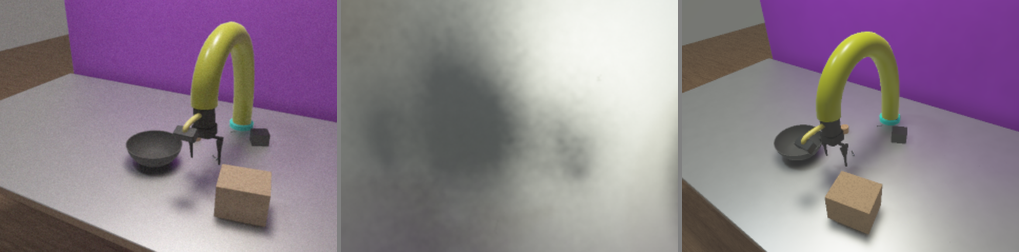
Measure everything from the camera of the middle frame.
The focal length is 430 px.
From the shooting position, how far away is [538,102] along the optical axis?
174 mm

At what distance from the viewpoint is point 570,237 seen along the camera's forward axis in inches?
7.74

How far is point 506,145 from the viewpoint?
0.594 feet

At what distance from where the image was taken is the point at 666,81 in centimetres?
17.0

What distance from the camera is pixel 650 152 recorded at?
180mm

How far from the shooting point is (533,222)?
19.4 centimetres

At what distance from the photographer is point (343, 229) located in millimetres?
199
